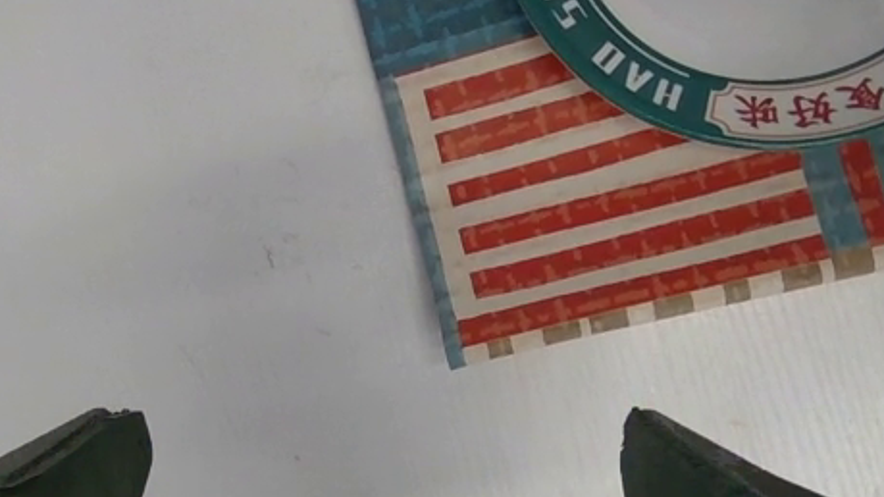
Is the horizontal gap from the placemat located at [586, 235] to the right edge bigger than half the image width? No
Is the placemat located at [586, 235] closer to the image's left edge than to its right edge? No
